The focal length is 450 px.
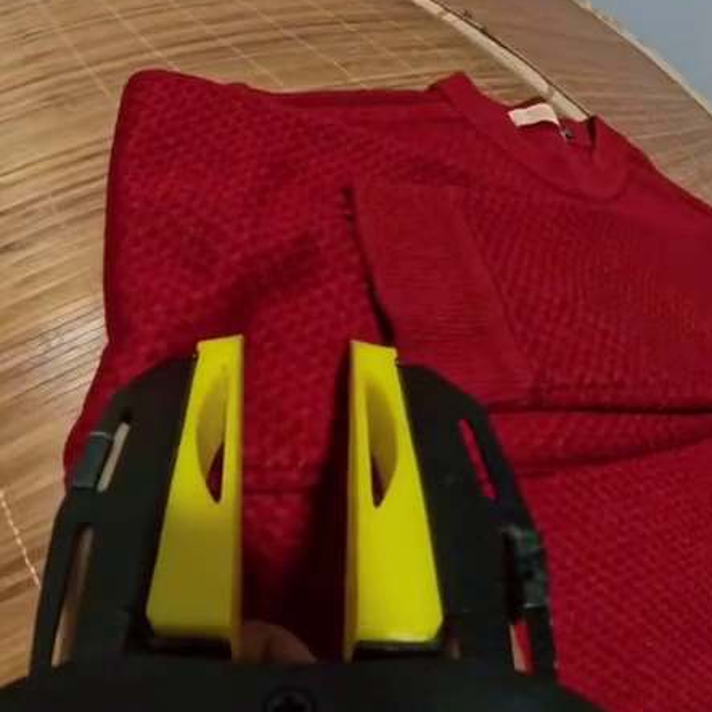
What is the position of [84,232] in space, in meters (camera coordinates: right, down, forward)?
(-0.136, -0.064, 0.196)

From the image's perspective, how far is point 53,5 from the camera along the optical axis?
0.985ft

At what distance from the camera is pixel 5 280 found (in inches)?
6.75

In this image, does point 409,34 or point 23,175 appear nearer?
point 23,175

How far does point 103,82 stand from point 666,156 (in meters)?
0.635

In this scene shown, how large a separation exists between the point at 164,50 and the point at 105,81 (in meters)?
0.065

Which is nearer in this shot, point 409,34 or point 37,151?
point 37,151

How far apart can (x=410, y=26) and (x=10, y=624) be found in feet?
1.938

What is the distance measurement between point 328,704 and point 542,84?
1.906ft

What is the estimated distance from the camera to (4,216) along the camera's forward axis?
185 mm

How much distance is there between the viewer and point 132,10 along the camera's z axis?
31.7cm

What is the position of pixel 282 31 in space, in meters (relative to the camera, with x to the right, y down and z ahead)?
(-0.058, -0.297, 0.347)

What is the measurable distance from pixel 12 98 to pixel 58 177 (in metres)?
0.111

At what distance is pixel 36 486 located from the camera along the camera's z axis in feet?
0.462

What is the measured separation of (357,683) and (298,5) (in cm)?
53.1

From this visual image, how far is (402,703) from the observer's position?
4.7 centimetres

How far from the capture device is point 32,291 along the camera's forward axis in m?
0.174

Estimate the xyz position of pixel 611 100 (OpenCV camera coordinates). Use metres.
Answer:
(0.363, -0.345, 0.518)

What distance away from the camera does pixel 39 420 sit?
15.2cm

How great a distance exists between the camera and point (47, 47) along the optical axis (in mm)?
263
